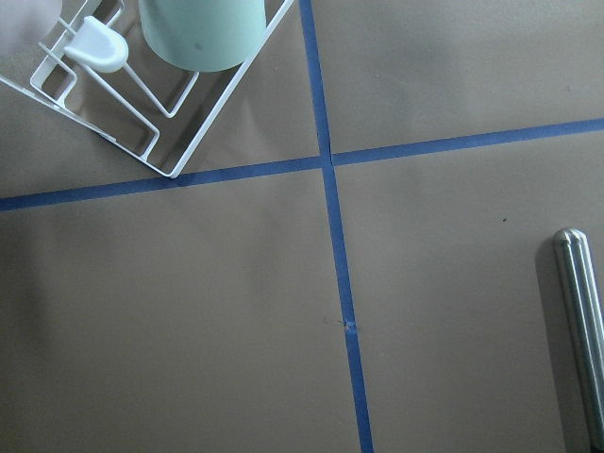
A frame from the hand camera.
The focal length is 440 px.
Q1. Give the 3D distance separating the surface at <425, 27> and the surface at <156, 355>. I need it in cm.
A1. 34.1

Q2. Depth reading at the surface at <25, 100> in cm?
A2. 34.7

Q3. What's the z-distance of the surface at <446, 293> from the camera in cm?
A3. 35.5

Q4. What distance separates the surface at <156, 355> from the camera in cm?
A4. 34.7

